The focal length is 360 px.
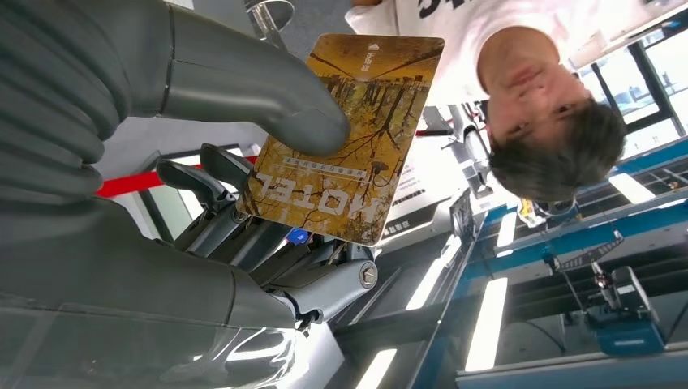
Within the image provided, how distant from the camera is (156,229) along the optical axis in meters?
3.779

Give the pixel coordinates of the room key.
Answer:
(353, 139)
